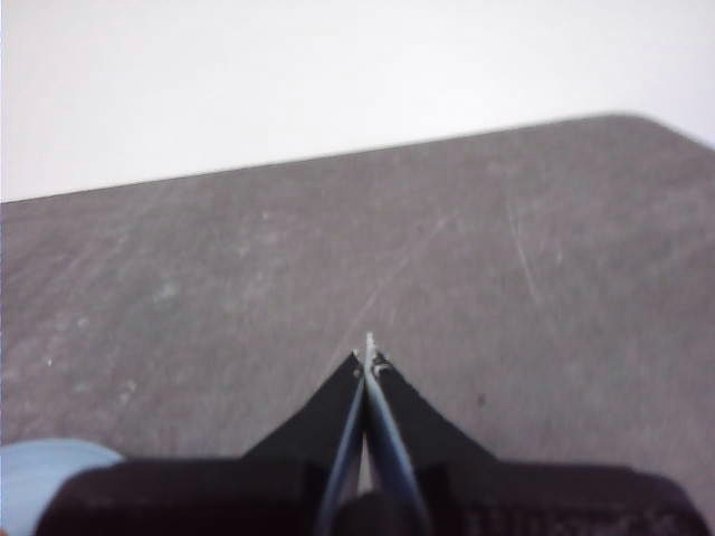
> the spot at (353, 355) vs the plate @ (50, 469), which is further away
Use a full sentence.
Ranking the spot at (353, 355) and the plate @ (50, 469) by depth, the farther comes out as the plate @ (50, 469).
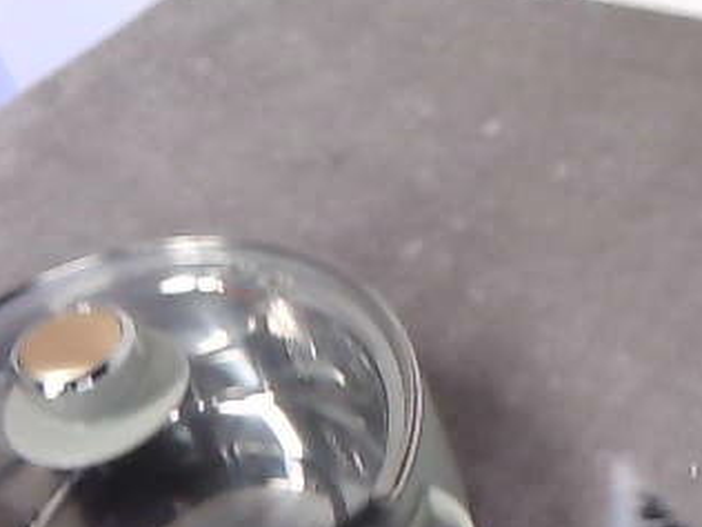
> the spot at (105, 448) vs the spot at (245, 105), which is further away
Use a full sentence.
Ranking the spot at (105, 448) and the spot at (245, 105) by depth, the farther comes out as the spot at (245, 105).
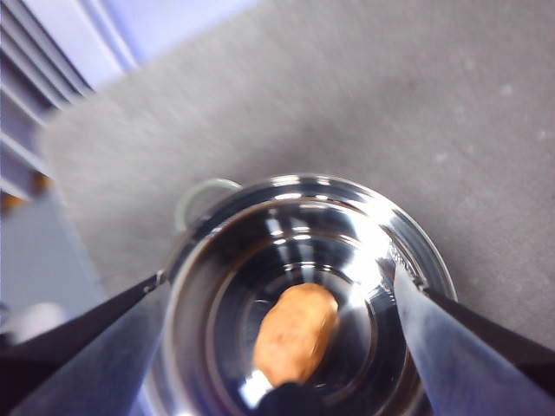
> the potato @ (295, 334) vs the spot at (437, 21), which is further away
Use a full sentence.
Ranking the potato @ (295, 334) and the spot at (437, 21) by depth, the farther comes out as the spot at (437, 21).
